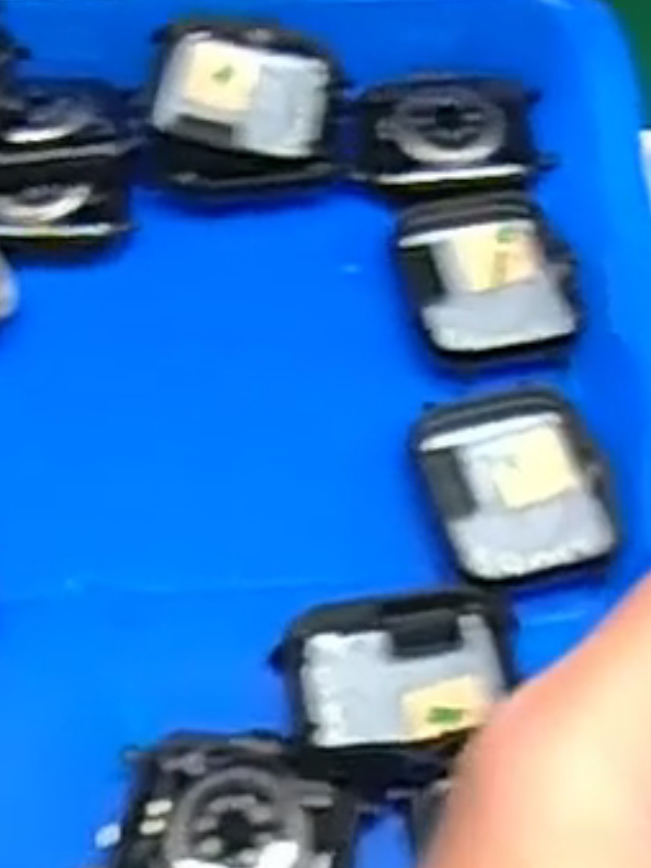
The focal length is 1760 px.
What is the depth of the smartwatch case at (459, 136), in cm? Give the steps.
Endpoints: (354, 141), (535, 131)
Physical size ≈ 4.5 cm
Apparent size = √((535 - 354)² + (141 - 131)²) = 181 px
Depth = focal length · physical size / apparent size = 1760 · 4.5 / 181 = 43.8 cm
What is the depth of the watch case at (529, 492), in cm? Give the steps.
Endpoints: (492, 398), (536, 585)
Physical size ≈ 4.0 cm
Apparent size = √((536 - 492)² + (585 - 398)²) = 192 px
Depth = focal length · physical size / apparent size = 1760 · 4.0 / 192 = 36.7 cm
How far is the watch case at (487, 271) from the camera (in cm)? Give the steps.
Endpoints: (399, 281), (577, 282)
Physical size ≈ 4.1 cm
Apparent size = √((577 - 399)² + (282 - 281)²) = 178 px
Depth = focal length · physical size / apparent size = 1760 · 4.1 / 178 = 40.5 cm
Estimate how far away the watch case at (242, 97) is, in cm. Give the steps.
Endpoints: (143, 108), (342, 108)
Physical size ≈ 4.8 cm
Apparent size = 342 - 143 = 199 px
Depth = focal length · physical size / apparent size = 1760 · 4.8 / 199 = 42.5 cm
